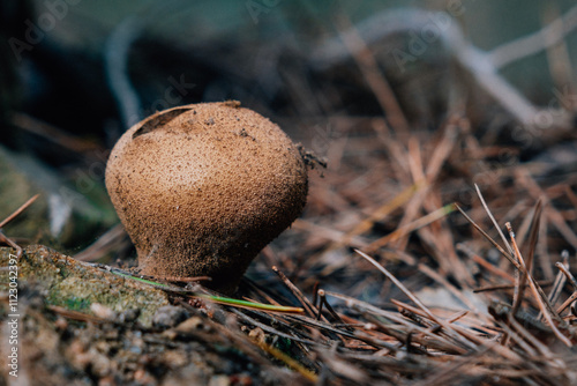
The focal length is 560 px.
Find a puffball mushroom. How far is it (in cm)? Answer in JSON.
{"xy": [205, 190], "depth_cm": 13.4}
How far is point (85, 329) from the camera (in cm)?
11.7
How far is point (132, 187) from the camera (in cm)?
13.8
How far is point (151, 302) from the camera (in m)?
0.131
